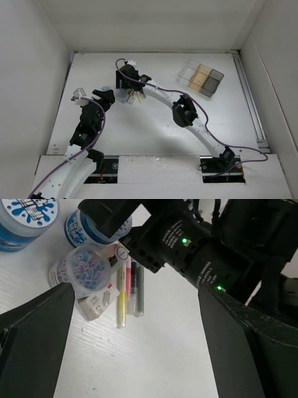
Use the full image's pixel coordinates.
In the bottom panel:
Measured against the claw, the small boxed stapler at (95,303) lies left.
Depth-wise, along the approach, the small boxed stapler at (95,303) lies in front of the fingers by 10 cm.
